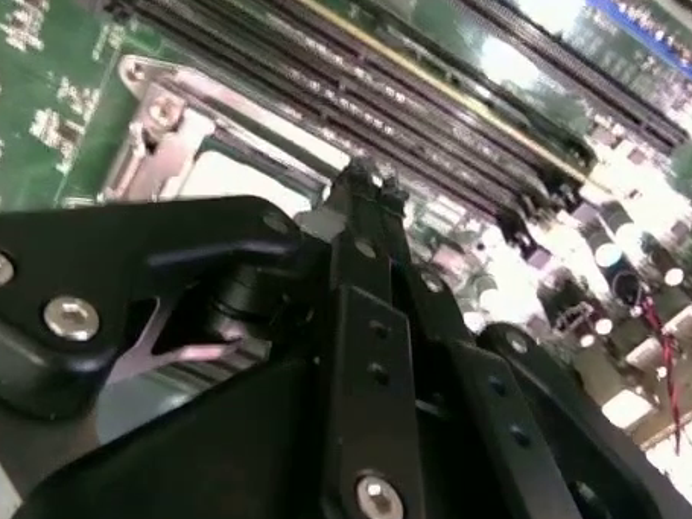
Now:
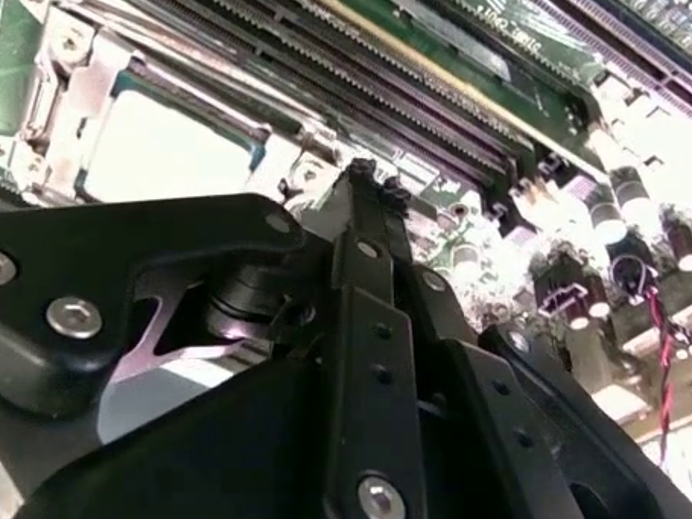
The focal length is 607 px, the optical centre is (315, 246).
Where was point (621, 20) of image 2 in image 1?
[606, 79]
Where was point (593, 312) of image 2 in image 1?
[599, 329]
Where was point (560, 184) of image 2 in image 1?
[570, 212]
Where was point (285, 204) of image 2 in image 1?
hidden
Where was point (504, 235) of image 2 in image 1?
[525, 259]
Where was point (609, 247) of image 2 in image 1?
[606, 269]
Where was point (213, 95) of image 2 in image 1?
[281, 154]
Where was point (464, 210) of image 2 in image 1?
[485, 246]
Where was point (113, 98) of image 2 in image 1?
[195, 159]
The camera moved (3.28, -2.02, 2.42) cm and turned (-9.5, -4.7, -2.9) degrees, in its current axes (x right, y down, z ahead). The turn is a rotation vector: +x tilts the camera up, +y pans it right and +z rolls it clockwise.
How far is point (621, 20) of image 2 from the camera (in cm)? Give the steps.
In image 1: (606, 79)
Lens distortion: small
With the camera's turn undone = (606, 79) rotated by (9.5, 4.7, 2.9) degrees = (703, -28)
Shift in x = 703 - 621 = 82 px
Pixels from centre = 703 - 315 = 388 px
Depth = (focal length * move right - pixels from centre * move ahead) / shift = (607 * 3.28 - 388 * 2.42) / 82 = (1990.96 - 938.96) / 82 = 1052 / 82 = 12.8 cm
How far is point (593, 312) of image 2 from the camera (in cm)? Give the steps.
In image 1: (599, 329)
Lens distortion: small
With the camera's turn undone = (599, 329) rotated by (9.5, 4.7, 2.9) degrees = (656, 245)
Shift in y = 245 - 312 = -67 px
Pixels from centre = 245 - 246 = -1 px
Depth = (focal length * move down - pixels from centre * move ahead) / shift = (607 * (-2.02) - (-1) * 2.42) / (-67) = (-1226.14 - (-2.42)) / (-67) = -1223.72 / (-67) = 18.3 cm
